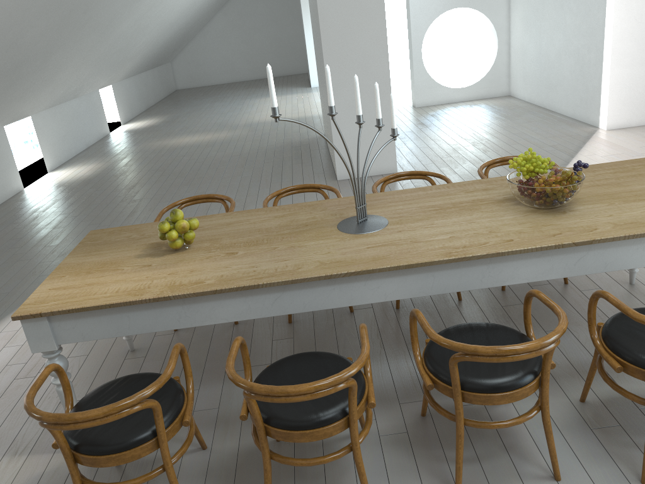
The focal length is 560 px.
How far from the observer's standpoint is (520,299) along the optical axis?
353 centimetres

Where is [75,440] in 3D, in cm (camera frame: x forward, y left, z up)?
(206, 91, -79)

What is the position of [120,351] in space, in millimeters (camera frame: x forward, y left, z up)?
(3521, 1273, -799)

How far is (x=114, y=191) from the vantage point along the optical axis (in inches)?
284

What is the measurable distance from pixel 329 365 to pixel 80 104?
31.9 ft

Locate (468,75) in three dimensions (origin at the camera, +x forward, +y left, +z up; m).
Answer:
(13.41, -3.50, 3.60)

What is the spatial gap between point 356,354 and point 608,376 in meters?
1.34

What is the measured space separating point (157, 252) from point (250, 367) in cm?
89

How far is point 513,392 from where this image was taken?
2065 millimetres

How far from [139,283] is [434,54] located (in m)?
12.6

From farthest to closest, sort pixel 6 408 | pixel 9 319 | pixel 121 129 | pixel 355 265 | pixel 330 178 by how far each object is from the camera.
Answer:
pixel 121 129, pixel 330 178, pixel 9 319, pixel 6 408, pixel 355 265

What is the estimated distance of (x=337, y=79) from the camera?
20.0 ft

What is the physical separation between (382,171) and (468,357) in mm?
4696

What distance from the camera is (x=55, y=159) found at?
29.8 feet

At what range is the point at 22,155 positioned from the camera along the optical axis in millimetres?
20686

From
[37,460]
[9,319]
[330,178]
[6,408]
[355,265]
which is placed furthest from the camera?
[330,178]

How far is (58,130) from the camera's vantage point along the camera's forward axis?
9.36 m

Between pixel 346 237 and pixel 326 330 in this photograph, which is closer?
pixel 346 237

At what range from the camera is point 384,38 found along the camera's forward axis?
596cm

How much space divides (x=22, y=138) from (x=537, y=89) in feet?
61.0

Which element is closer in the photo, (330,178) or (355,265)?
(355,265)

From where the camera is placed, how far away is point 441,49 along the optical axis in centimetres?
1375

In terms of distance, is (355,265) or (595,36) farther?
(595,36)
